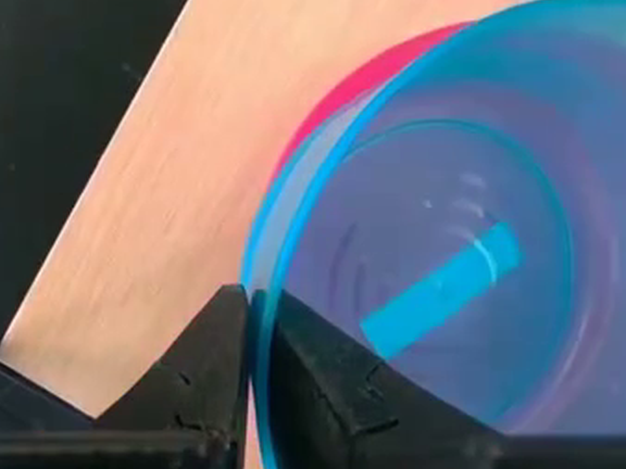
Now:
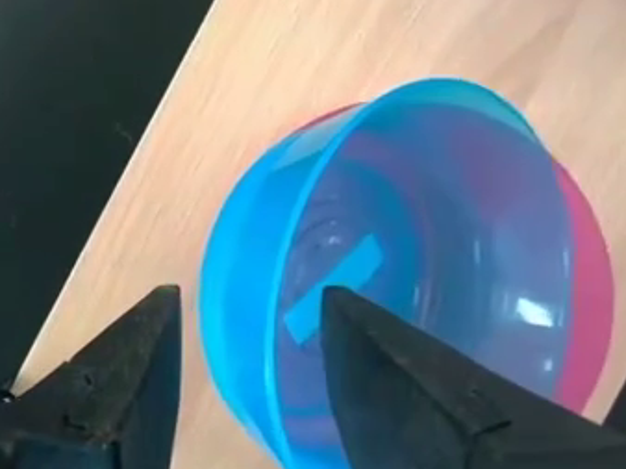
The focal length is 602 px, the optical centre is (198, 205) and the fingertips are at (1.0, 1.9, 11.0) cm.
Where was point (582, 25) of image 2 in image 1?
out of view
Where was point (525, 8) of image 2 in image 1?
out of view
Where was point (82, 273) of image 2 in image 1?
[75, 227]
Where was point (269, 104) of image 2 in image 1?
[300, 36]
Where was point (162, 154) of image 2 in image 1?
[170, 92]
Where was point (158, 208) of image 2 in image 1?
[164, 155]
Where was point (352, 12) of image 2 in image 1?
out of view
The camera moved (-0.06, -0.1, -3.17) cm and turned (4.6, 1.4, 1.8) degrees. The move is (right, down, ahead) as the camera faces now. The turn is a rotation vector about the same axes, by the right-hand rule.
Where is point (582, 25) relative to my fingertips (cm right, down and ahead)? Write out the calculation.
In image 1: out of view, so can't triangulate
Depth ≈ 21.5 cm
Right of the camera ≈ 13.9 cm
Down from the camera ≈ -6.5 cm
From the fingertips = (right, down, depth) − fingertips = (13.9, -6.5, 21.5) − (1.0, 1.9, 11.0) = (12.9, -8.4, 10.5) cm
Between the fingers? no
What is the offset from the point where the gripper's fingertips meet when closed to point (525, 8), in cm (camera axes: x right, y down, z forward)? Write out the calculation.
In image 1: out of view, so can't triangulate
Depth ≈ 21.6 cm
Right of the camera ≈ 11.9 cm
Down from the camera ≈ -7.2 cm
From the fingertips = (right, down, depth) − fingertips = (11.9, -7.2, 21.6) − (1.0, 1.9, 11.0) = (10.9, -9.1, 10.6) cm
Between the fingers? no
